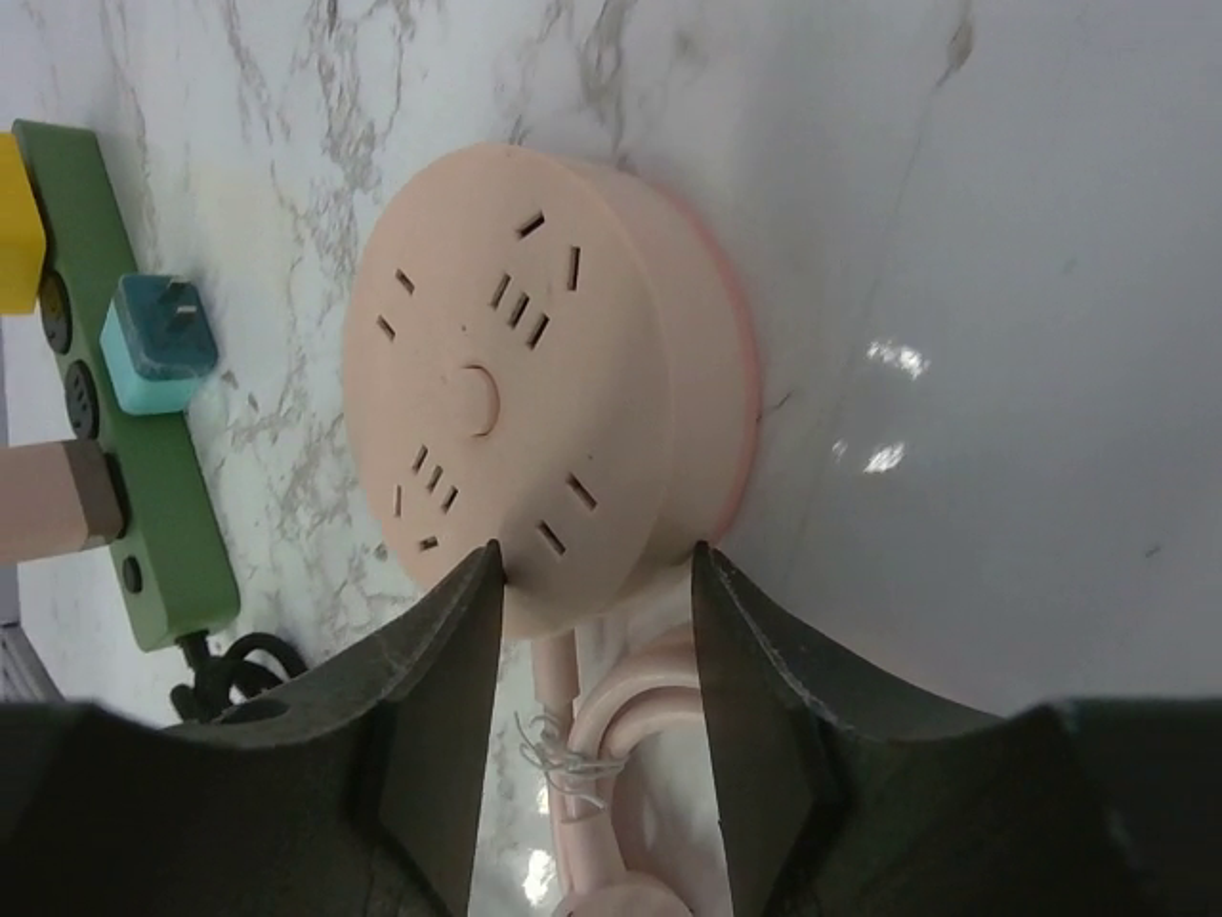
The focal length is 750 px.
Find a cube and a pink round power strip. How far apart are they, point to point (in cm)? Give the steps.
Cube: pixel (159, 348), depth ≈ 28.0 cm
Pink round power strip: pixel (554, 381), depth ≈ 13.7 cm
Difference across the image ≈ 16.2 cm
Depth difference = 28.0 - 13.7 = 14.3 cm
Straight-line distance = √(difference across the image² + depth difference²) = √(16.2² + 14.3²) = 21.6 cm
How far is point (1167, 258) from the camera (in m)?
0.101
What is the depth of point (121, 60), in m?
0.322
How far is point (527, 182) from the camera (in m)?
0.136
